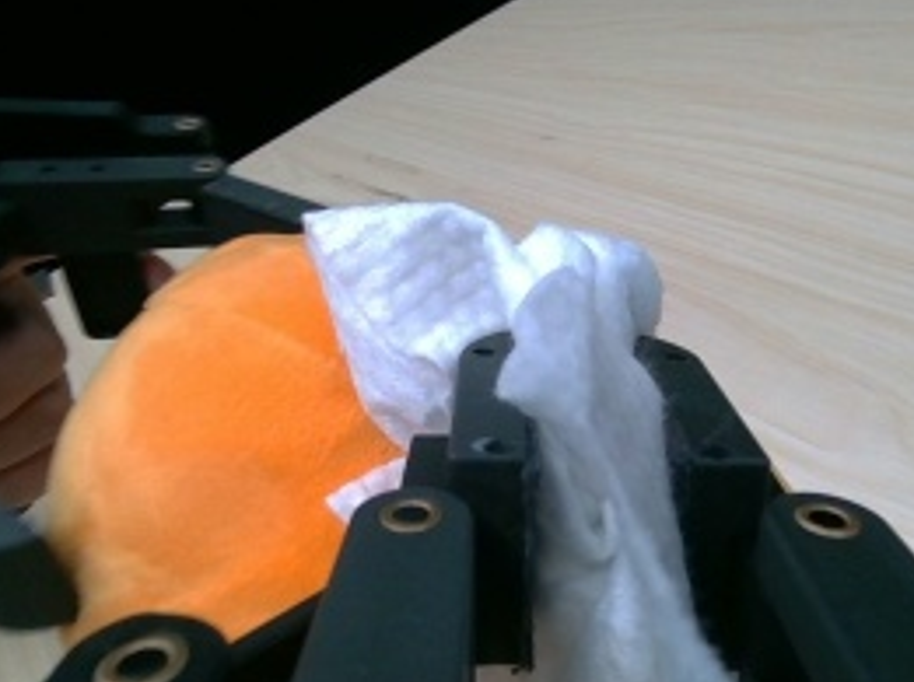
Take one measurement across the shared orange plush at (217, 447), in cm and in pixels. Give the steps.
Physical span ≈ 4.3 cm
Opposite edges: (52, 524), (350, 386)
Span in pixels = √((350 − 52)² + (524 − 386)²) = 328 px
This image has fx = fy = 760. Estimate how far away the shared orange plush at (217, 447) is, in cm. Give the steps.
Distance from the camera = focal length × physical span ÷ span in pixels = 760 × 4.3 ÷ 328 = 10.0 cm
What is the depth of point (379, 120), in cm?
52.2
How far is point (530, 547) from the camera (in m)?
0.077
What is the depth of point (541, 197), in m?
0.374
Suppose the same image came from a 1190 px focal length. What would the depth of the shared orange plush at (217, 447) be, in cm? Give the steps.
Distance from the camera = focal length × physical span ÷ span in pixels = 1190 × 4.3 ÷ 328 = 15.6 cm
